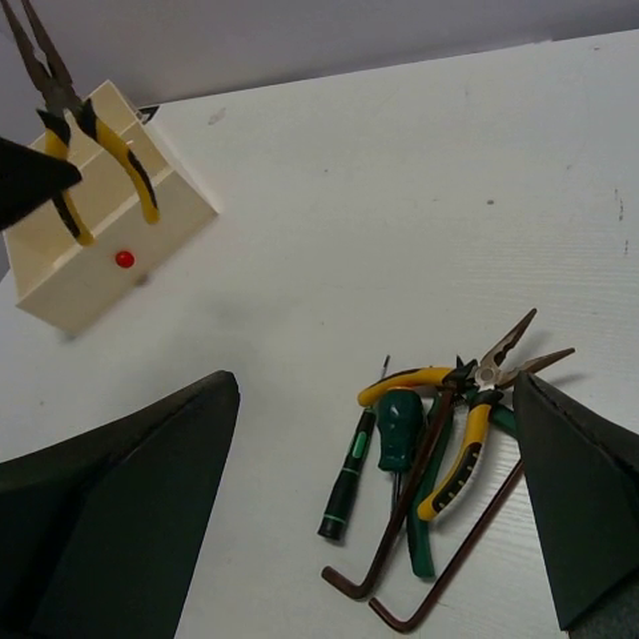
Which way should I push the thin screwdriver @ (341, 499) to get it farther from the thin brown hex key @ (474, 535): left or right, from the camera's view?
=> left
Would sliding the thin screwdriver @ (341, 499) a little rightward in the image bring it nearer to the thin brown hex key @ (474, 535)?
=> yes
